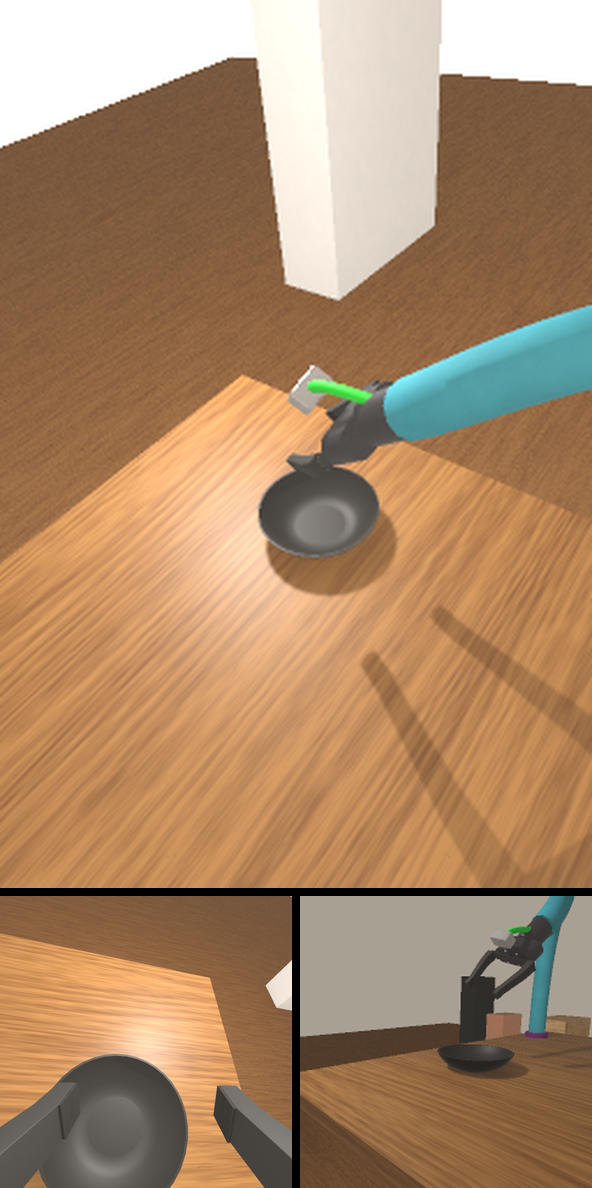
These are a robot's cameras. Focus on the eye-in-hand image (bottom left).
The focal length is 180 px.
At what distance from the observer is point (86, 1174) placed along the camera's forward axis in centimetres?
21.8

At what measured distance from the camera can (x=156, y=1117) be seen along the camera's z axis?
273 mm

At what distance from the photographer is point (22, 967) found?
360 millimetres

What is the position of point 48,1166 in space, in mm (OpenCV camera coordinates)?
(-102, 132, 198)

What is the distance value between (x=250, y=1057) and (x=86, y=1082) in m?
1.288

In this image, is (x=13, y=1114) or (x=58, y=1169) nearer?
(x=58, y=1169)

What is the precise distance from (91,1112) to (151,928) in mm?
1959

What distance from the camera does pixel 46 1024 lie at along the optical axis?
0.313 metres

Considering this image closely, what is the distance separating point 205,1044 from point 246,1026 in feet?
4.073

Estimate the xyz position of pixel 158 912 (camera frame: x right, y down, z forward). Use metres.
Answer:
(0.132, -1.414, 2.000)

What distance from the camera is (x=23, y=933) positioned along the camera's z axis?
4.375ft

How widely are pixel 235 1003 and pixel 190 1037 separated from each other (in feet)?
4.481

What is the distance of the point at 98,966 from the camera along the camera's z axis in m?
0.414

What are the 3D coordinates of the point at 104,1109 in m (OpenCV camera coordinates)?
(-0.059, 0.096, 0.266)

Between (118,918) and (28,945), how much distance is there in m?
1.665

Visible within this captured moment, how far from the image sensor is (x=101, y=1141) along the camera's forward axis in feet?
0.806

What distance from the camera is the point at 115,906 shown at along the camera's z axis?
184.3 centimetres

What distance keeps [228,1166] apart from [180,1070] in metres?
0.156

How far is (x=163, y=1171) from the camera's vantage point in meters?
0.226
